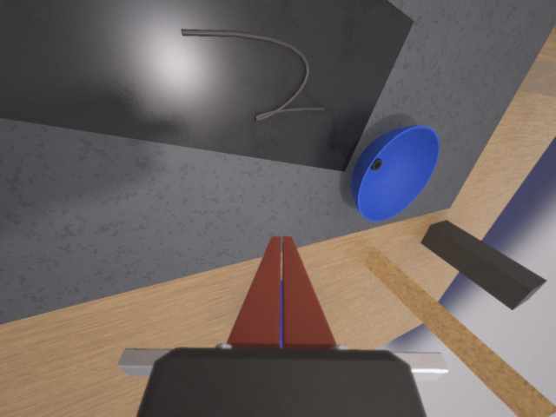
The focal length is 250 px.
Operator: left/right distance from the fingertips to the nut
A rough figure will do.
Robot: right by 6in
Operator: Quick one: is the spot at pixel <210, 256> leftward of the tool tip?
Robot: yes
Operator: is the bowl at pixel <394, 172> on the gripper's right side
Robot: yes
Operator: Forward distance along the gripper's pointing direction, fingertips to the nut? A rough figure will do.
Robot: 11in
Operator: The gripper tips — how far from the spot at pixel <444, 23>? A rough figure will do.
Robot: 17in
